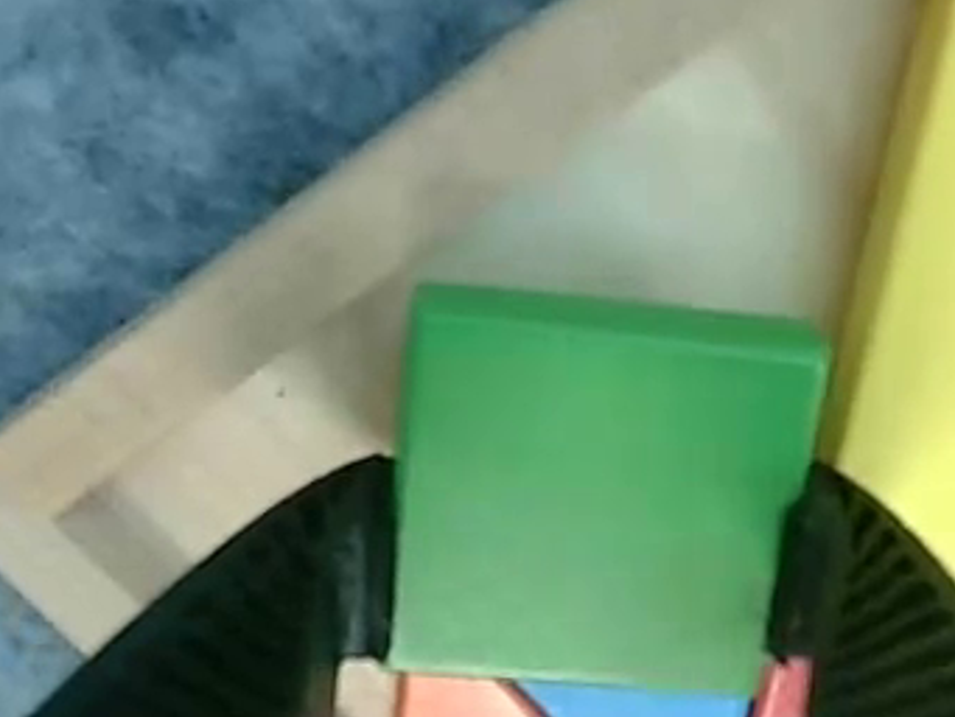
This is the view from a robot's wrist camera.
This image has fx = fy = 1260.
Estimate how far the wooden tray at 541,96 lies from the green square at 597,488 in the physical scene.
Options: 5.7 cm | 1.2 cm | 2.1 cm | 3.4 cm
3.4 cm
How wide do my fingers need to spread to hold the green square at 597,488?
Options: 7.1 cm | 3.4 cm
3.4 cm
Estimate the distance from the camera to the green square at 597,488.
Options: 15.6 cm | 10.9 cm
10.9 cm
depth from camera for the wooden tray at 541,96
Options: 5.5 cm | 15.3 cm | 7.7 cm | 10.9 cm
10.9 cm
